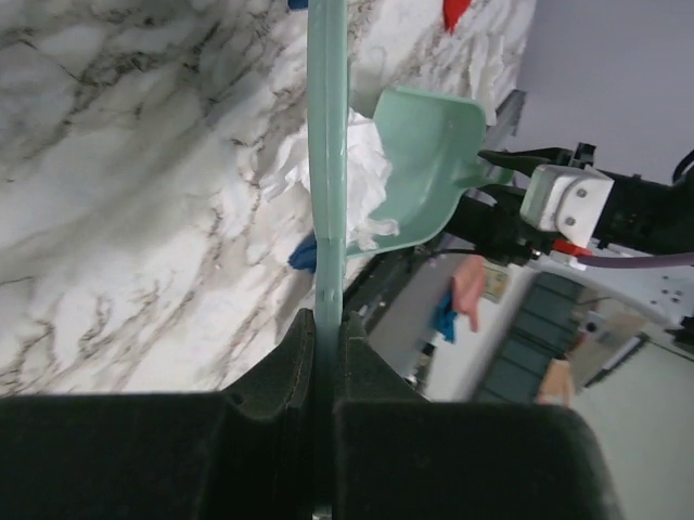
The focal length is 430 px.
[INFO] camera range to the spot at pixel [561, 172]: 27.3 centimeters.
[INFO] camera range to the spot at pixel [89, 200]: 18.2 centimeters.
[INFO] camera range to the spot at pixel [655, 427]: 230.3 centimeters.
